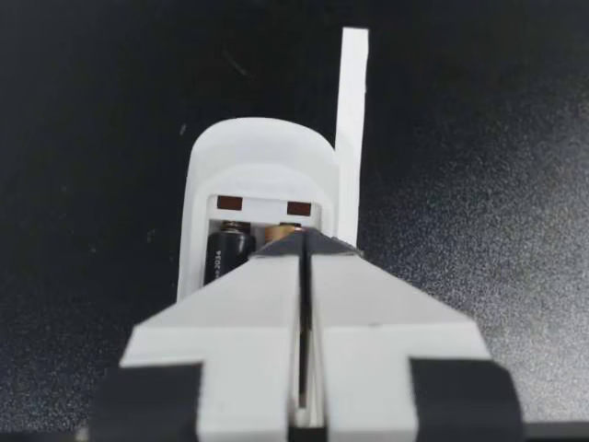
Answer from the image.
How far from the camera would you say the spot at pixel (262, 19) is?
7.3 inches
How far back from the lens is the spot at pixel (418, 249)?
7.1 inches
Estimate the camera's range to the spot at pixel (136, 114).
7.2 inches
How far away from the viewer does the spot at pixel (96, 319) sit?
6.9 inches
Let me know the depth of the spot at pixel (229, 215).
6.3 inches
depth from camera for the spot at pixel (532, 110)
7.4 inches
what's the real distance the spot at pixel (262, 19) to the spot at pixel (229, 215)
2.6 inches
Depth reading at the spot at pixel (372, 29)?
7.4 inches
